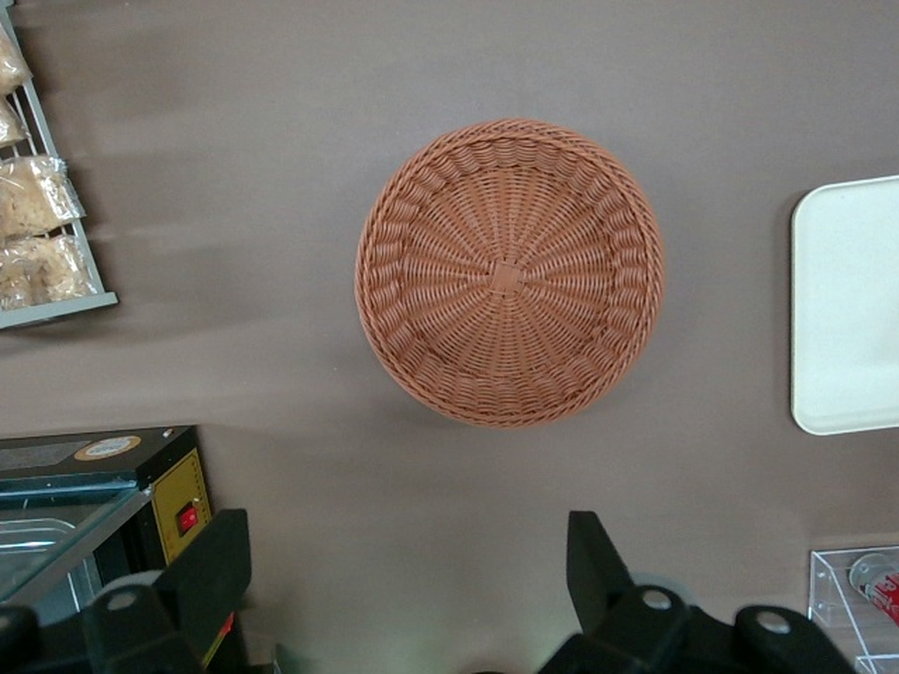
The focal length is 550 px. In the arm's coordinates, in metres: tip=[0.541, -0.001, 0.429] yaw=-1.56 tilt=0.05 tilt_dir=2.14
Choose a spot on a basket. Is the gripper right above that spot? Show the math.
Basket: pixel (509, 271)
Where the gripper would land: (457, 317)
Offset right in the image ≈ 0.055 m
Offset up in the image ≈ 0.047 m
Image right, in the arm's axes = (cos(yaw), sin(yaw)) = (cos(-1.56), sin(-1.56)) = (0.011, -1.000)
Image up, in the arm's axes = (-sin(yaw), cos(yaw)) = (1.000, 0.011)
Move = offset right × image right + offset up × image up = 0.055 × (0.011, -1.000) + 0.047 × (1.000, 0.011) = (0.048, -0.054) m
Target = tip + move = (0.541, -0.001) + (0.048, -0.054) = (0.589, -0.055) m
Distance to move = √(0.048² + (-0.054)²) = 0.072 m
Lined up (within 0.02 m)? 0.072 ≥ 0.02, so no
